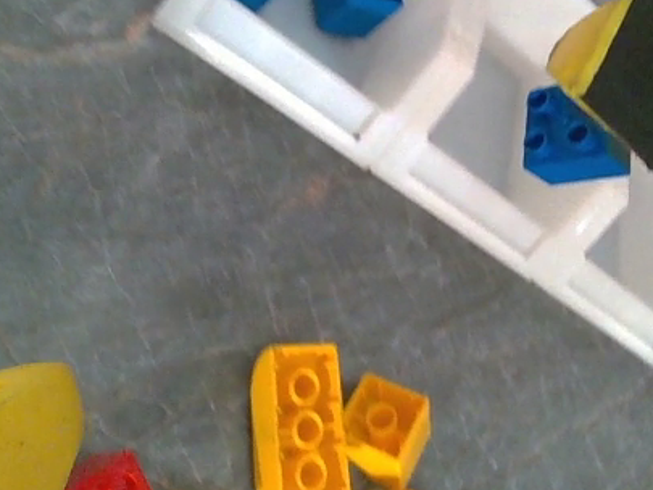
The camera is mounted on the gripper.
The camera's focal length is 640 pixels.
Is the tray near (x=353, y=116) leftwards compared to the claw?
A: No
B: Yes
B

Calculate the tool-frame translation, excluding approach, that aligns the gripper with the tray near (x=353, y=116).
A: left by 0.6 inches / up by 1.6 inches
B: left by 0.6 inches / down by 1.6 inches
B

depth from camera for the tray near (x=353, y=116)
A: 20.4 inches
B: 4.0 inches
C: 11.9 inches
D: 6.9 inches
C

